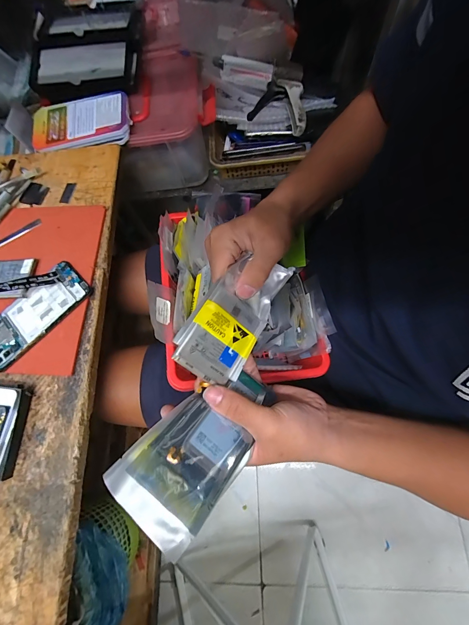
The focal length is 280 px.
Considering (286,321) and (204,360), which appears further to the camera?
(286,321)

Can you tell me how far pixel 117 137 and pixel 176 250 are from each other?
268 mm

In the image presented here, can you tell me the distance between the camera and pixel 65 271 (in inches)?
15.41

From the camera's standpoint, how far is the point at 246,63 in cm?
51.6

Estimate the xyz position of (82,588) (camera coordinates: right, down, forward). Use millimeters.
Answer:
(-264, 478, 491)

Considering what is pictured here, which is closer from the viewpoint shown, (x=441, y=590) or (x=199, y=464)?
(x=199, y=464)

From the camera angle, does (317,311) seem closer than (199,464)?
No

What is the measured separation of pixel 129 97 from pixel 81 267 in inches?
13.36

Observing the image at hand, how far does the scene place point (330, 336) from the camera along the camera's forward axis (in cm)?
35.4

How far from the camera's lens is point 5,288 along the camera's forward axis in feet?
1.128

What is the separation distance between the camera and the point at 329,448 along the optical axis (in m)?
0.255

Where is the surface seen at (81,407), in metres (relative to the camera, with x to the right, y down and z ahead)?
(-0.188, 0.117, 0.349)

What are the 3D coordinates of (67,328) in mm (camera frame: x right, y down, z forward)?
(-221, 21, 374)

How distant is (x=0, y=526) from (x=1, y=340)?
0.695 feet

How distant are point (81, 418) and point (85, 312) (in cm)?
13.4

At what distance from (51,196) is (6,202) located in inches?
2.57

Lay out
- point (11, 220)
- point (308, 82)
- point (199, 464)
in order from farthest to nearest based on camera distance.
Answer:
1. point (308, 82)
2. point (11, 220)
3. point (199, 464)

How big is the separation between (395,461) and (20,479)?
0.405m

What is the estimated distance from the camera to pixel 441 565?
2.592ft

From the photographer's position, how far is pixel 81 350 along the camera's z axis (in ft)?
1.209

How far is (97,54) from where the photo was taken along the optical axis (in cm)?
50.9

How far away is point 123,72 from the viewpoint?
50.7 cm

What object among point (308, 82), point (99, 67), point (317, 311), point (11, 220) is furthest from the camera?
point (308, 82)
